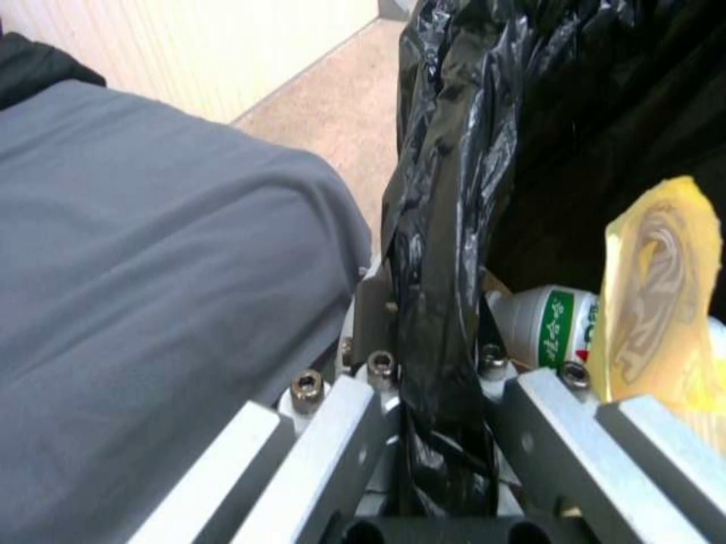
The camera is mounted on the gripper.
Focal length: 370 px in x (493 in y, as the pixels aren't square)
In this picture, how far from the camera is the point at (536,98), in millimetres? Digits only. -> 154
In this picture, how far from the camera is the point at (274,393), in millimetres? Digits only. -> 256
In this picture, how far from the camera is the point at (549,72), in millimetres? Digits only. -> 146
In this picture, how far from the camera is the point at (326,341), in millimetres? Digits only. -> 292
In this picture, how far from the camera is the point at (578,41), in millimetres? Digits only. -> 146
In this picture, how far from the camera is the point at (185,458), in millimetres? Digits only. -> 209
